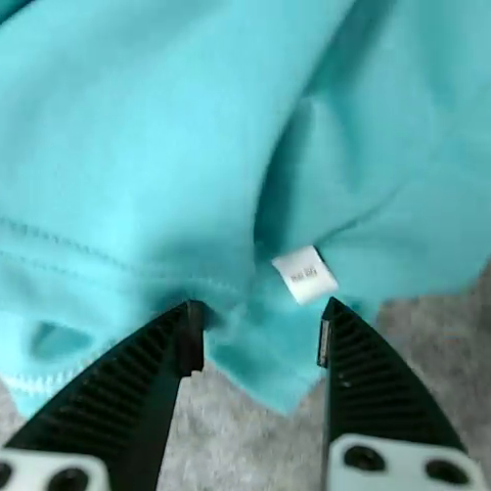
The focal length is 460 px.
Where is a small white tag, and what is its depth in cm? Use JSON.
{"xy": [303, 274], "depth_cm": 13.4}
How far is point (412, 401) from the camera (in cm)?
9.0
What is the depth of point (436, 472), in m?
0.072
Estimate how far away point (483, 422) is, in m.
0.152
